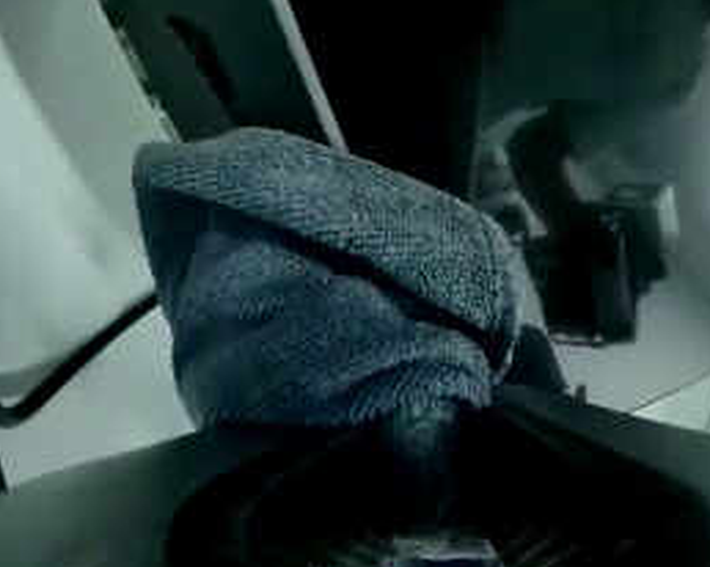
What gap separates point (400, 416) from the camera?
0.295ft

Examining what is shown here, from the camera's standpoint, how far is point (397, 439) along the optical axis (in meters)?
0.089

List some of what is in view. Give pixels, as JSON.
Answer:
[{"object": "cloth", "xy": [320, 284]}]

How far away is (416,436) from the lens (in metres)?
0.089

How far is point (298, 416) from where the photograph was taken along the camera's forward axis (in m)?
0.088

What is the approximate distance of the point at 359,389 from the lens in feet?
0.294

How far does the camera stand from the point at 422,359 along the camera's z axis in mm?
92
